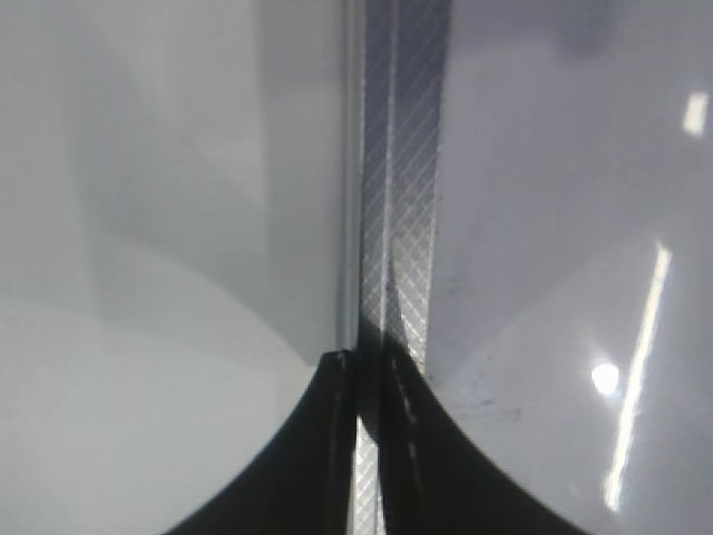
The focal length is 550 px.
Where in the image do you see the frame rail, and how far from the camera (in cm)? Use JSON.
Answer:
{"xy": [401, 201], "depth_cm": 11.0}

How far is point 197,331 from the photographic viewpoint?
11.5cm

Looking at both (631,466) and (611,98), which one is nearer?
(611,98)

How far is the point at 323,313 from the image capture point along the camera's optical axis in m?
0.119

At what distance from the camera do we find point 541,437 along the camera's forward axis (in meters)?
0.142

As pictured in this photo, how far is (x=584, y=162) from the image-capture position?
0.379ft

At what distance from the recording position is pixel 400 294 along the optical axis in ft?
0.388

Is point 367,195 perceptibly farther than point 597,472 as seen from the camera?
No

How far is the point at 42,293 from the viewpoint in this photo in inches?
4.14

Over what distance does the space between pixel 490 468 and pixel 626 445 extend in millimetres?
94

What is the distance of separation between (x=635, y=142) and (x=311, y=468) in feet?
0.305

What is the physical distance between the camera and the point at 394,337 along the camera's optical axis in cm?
12.2

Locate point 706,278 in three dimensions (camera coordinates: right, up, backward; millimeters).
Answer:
(85, -7, -133)

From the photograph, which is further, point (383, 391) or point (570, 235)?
point (570, 235)

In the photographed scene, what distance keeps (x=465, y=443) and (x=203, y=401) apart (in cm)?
6.3

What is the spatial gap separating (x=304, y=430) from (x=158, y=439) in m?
0.053

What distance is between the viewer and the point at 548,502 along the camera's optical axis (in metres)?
0.152

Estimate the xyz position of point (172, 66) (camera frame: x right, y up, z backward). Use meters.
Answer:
(-0.032, 0.032, -0.095)
